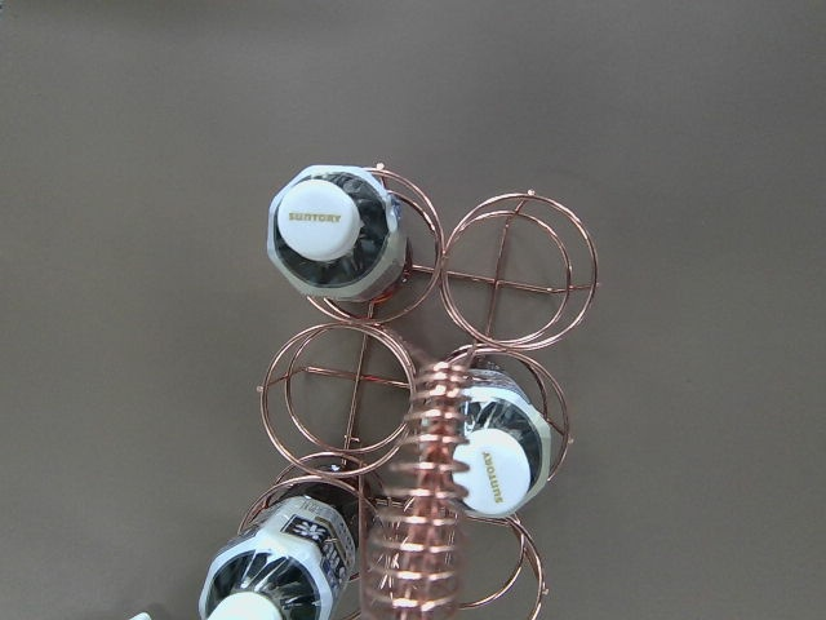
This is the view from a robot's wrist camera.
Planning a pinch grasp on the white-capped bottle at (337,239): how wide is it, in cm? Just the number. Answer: 7.1
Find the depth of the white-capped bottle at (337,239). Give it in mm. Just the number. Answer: 294
